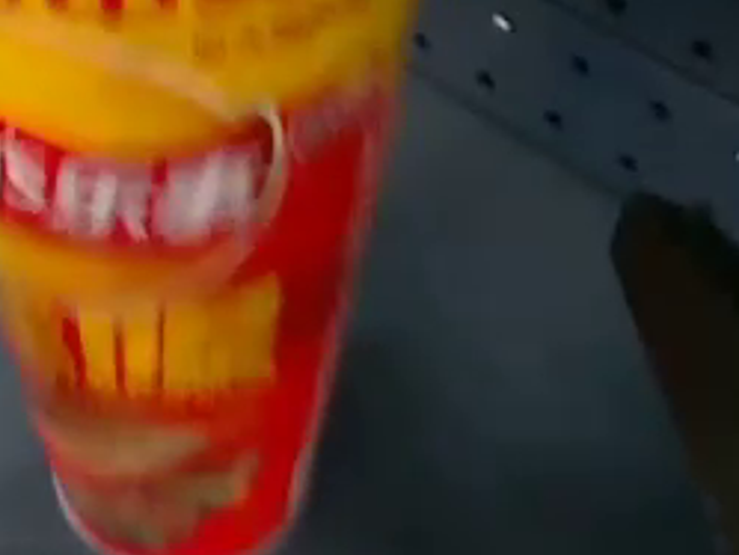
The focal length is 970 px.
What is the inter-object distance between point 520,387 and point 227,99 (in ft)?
0.647

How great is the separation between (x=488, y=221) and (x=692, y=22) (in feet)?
0.252

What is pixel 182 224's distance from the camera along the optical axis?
10.9 centimetres

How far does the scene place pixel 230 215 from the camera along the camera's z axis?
0.111m

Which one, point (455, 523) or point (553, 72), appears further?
point (553, 72)

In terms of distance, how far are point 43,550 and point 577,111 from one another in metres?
0.199

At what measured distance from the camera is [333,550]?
0.242 metres

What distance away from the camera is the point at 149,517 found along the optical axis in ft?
0.625

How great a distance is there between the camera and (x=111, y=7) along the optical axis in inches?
3.16

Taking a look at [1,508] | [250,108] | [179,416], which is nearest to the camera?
[250,108]

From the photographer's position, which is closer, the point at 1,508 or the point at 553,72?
the point at 1,508

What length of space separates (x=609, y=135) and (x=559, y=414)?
3.42 inches

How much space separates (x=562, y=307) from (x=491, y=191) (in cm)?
4.3

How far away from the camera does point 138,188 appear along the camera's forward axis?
0.102 metres

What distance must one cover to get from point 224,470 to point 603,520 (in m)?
0.124

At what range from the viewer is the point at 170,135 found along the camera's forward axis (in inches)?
3.78

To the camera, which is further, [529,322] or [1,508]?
[529,322]

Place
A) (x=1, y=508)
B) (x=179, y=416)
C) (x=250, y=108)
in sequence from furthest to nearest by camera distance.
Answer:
(x=1, y=508), (x=179, y=416), (x=250, y=108)

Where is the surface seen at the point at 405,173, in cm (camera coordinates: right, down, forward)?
(0.9, -3.2, 31.1)

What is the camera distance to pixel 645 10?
0.907ft

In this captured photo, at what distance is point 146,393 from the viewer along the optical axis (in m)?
0.142

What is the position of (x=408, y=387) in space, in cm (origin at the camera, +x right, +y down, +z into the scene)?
(0.9, 3.0, 27.1)

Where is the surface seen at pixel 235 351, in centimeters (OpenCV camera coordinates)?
(-1.9, 1.1, 13.8)
